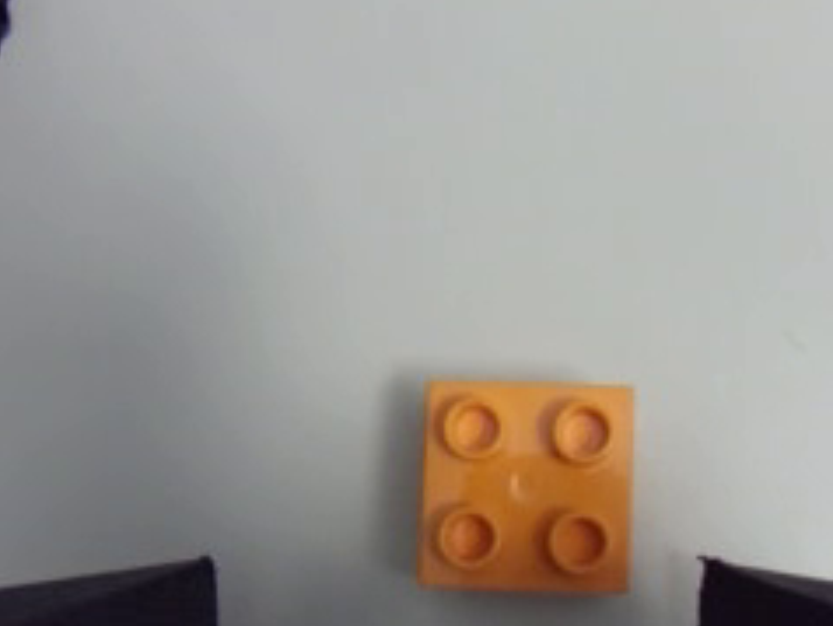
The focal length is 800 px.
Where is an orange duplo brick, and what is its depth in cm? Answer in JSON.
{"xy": [526, 445], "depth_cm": 11.9}
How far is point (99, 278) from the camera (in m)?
0.152
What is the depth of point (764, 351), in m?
0.137
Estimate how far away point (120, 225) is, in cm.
15.4
